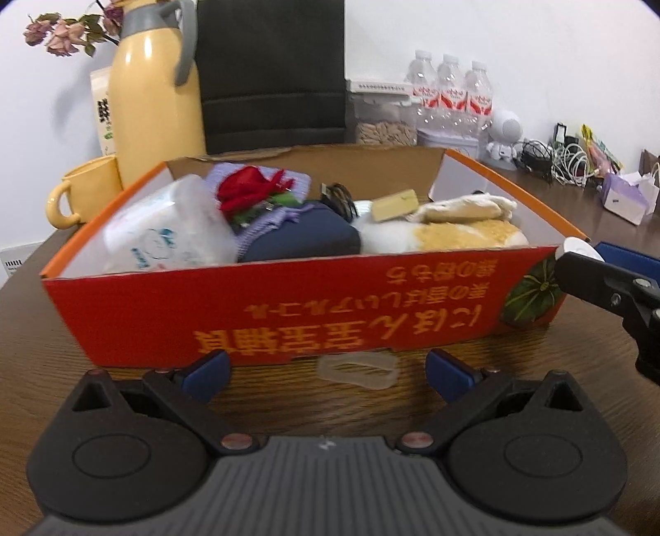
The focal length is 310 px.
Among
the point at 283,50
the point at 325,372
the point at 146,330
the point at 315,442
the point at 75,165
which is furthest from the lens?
the point at 75,165

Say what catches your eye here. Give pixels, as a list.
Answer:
- clear plastic ring (358, 370)

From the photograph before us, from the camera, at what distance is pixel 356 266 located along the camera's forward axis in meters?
0.126

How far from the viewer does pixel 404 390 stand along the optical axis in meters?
0.151

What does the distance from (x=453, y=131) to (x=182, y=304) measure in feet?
1.917

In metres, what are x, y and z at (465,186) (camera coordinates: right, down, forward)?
(0.142, -0.093, 0.289)

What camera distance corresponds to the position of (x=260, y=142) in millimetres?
473

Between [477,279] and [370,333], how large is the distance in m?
0.061

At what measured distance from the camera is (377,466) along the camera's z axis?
5.1cm

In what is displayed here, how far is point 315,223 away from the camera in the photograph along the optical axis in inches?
7.41

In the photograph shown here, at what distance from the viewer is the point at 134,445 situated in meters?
0.049

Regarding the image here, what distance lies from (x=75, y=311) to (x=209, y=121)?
0.433 m

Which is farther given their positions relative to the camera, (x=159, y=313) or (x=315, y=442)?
(x=159, y=313)

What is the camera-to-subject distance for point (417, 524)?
3.6 centimetres

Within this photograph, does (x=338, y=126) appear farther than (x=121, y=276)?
Yes

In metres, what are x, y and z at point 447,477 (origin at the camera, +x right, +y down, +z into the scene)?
(0.023, 0.039, 0.047)

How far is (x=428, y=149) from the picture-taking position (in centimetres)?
32.1

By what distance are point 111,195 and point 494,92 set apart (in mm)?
765
